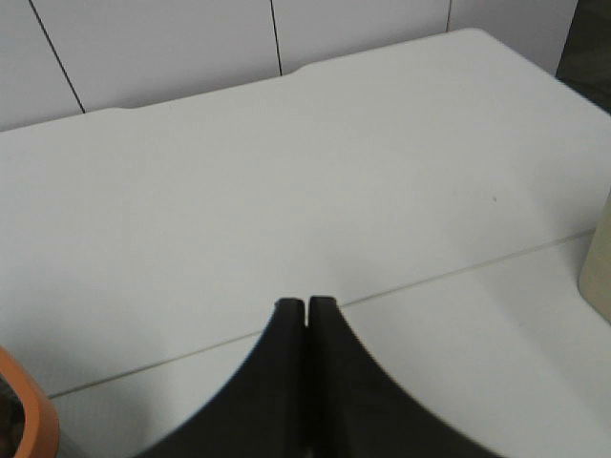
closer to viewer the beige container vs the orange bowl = The orange bowl.
